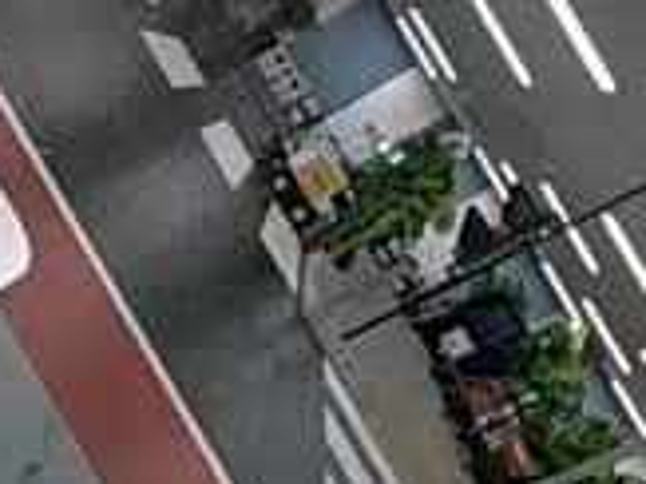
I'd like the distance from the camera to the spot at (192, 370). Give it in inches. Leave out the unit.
142.3
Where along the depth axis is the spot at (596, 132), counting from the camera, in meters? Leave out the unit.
7.573
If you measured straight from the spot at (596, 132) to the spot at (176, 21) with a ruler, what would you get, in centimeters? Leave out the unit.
433.9
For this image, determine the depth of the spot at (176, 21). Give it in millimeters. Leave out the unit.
9155
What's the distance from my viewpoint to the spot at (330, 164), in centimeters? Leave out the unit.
893.8
